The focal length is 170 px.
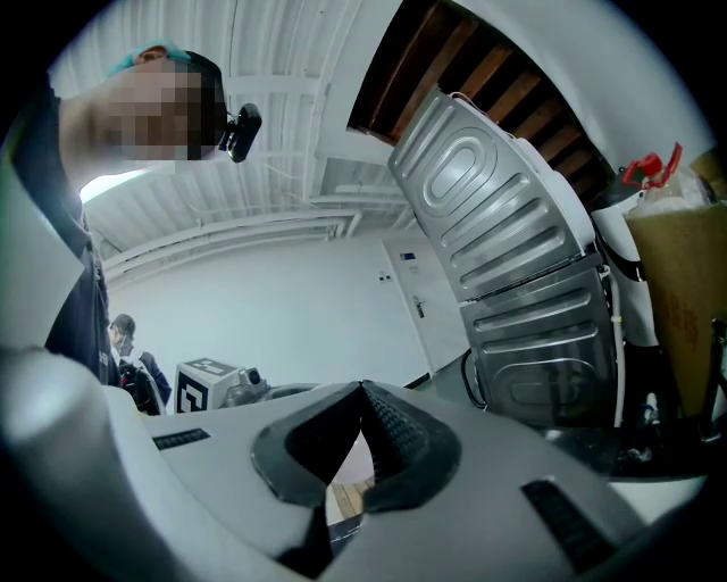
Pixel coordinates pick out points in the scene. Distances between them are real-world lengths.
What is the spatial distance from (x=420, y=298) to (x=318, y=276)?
1436 millimetres

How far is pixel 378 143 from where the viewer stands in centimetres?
124.9

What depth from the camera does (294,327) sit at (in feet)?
5.672

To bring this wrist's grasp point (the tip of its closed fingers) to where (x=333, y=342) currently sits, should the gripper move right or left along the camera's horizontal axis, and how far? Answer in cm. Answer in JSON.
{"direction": "left", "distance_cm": 33.5}

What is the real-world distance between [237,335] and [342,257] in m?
1.518

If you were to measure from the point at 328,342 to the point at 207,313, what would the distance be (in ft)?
4.535

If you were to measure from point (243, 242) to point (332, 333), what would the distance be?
1.463 metres

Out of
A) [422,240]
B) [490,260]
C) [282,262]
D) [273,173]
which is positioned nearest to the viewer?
[490,260]

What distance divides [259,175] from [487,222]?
1897 millimetres

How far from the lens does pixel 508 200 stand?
39.3 centimetres

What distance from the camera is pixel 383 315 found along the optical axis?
2118 mm

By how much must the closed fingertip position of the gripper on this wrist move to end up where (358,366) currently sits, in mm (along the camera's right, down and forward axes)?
(-63, 797, 1726)

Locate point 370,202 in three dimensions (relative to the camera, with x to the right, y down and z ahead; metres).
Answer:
(0.080, -1.122, 2.033)

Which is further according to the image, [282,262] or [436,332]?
[436,332]

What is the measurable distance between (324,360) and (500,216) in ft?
6.039

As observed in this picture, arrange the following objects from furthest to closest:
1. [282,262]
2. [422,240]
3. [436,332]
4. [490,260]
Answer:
[422,240], [436,332], [282,262], [490,260]

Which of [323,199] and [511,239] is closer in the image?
[511,239]

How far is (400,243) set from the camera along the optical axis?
2.590 meters

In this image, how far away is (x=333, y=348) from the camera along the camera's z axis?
1.802 meters

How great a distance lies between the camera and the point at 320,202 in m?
1.757

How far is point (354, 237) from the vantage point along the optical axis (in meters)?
2.344

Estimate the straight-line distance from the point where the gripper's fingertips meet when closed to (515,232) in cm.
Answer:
59.5

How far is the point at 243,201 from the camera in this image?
1.512 meters

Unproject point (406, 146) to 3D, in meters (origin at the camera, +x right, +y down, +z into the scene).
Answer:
(0.198, -0.692, 0.661)

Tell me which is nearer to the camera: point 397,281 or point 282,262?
point 282,262

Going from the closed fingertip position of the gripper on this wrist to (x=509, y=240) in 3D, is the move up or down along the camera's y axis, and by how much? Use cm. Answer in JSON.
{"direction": "up", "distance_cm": 21.0}

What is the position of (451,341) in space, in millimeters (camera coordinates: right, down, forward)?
(1301, 756, 2349)
